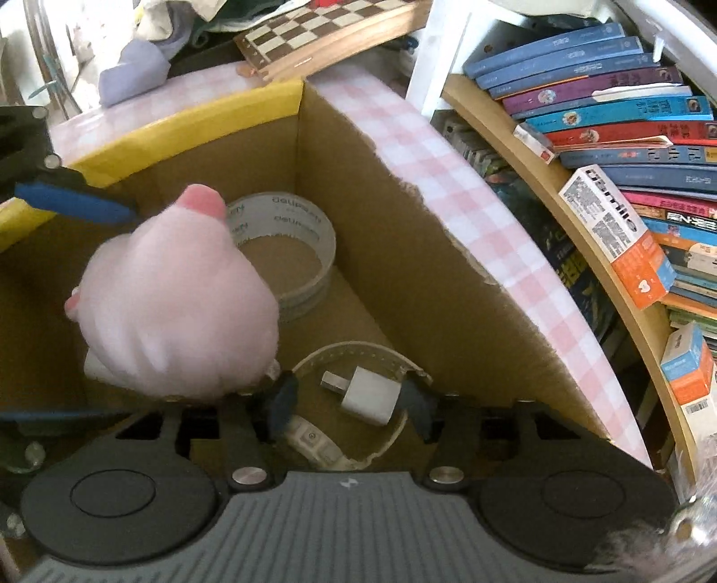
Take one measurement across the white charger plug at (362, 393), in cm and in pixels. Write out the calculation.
True span ≈ 4.5 cm
Endpoints: (322, 377), (394, 407)
Apparent span = √((394 − 322)² + (407 − 377)²) = 78 px
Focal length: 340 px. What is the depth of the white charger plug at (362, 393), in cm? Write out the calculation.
Distance from the camera = focal length × true span ÷ apparent span = 340 × 4.5 ÷ 78 = 19.6 cm
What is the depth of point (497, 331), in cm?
12.4
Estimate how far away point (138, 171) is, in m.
0.147
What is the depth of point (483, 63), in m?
0.330
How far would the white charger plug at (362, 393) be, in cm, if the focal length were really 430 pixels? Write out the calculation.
Distance from the camera = focal length × true span ÷ apparent span = 430 × 4.5 ÷ 78 = 24.8 cm
